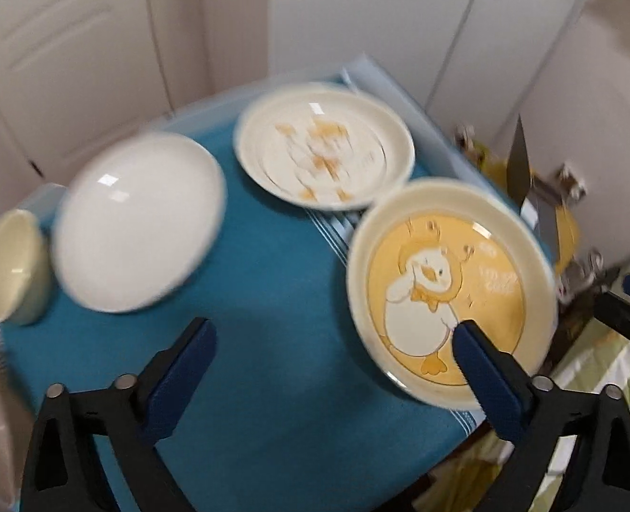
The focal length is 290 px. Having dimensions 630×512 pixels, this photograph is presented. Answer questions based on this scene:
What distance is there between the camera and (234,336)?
21.0 cm

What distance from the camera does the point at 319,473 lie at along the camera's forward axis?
167 mm

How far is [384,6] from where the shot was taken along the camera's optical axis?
0.345 meters

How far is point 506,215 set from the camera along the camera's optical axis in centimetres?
23.1

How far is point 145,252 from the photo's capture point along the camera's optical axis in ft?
0.733

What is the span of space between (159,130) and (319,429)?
12.67 inches

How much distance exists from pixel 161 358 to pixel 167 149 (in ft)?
0.794

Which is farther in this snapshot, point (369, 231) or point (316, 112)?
point (316, 112)

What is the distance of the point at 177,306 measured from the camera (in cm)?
21.7

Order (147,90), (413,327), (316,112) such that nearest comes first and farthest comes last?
(413,327)
(316,112)
(147,90)

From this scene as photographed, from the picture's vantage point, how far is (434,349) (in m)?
0.212

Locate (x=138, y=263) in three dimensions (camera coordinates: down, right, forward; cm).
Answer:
(0.7, -15.2, 21.9)

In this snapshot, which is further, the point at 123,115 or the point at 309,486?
the point at 123,115

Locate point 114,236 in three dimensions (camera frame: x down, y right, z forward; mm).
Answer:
(-16, -186, 225)

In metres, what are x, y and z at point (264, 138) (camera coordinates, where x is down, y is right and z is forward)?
(-0.119, -0.053, 0.279)

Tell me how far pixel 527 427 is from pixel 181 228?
257 mm

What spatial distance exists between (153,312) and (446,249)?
26.0 centimetres

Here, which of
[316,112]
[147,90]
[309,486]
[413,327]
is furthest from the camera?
[147,90]

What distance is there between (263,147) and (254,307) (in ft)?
0.517

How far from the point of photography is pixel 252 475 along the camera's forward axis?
162 millimetres

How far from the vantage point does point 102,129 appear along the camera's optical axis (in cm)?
82.4

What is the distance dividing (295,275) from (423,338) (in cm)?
11.5
